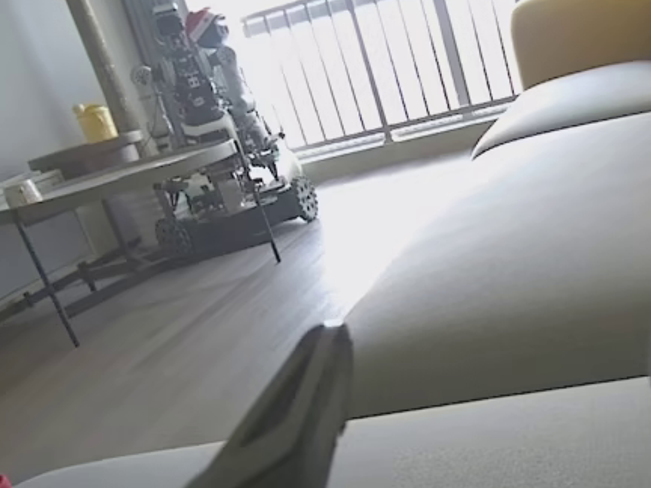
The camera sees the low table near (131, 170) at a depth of 2.48 meters.
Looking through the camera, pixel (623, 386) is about 0.47 meters away.
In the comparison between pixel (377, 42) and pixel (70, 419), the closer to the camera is pixel (70, 419).
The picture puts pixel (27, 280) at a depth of 2.70 meters.
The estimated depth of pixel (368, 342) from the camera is 0.78 meters.
